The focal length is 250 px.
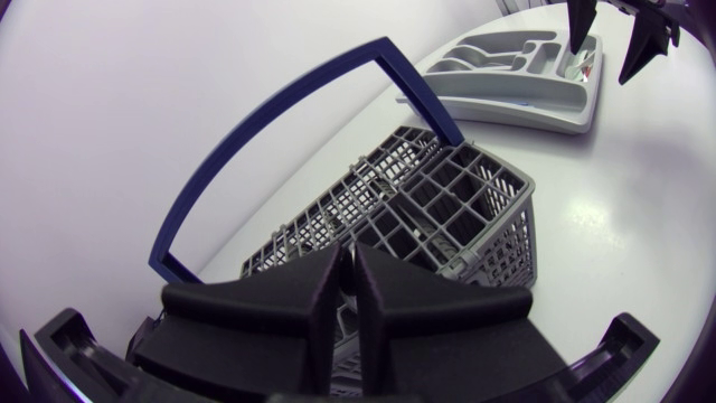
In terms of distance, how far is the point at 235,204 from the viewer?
2.238 ft

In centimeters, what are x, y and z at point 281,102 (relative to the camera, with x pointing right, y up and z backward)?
(-3.3, 4.1, -12.1)

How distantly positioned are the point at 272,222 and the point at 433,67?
500mm

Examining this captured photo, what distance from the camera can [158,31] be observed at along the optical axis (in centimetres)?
45.7

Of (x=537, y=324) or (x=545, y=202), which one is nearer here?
(x=537, y=324)

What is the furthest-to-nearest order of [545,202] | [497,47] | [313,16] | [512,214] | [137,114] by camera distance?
[313,16] > [137,114] > [497,47] > [545,202] > [512,214]

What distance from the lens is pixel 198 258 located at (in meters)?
0.672

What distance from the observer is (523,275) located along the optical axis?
0.471 feet

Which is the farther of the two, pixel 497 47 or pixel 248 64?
pixel 248 64

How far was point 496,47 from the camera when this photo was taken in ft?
1.441

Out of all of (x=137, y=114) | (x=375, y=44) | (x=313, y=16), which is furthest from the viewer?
(x=313, y=16)

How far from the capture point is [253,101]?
62.8cm

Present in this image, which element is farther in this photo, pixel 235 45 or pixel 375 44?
pixel 235 45

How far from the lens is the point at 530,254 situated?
0.436ft

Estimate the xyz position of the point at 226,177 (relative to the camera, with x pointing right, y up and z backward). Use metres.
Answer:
(-0.338, 0.015, -0.653)

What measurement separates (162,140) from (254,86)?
29.8 cm

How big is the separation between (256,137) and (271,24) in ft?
1.070

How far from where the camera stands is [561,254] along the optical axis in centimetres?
15.3

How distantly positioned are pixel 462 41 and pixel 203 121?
0.692m

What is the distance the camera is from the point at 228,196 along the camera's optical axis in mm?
668

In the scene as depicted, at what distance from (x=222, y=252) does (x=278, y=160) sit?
0.316 m

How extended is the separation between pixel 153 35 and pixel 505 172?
2.653 feet

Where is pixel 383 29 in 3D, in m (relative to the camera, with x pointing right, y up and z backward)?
(0.114, 0.491, -0.704)
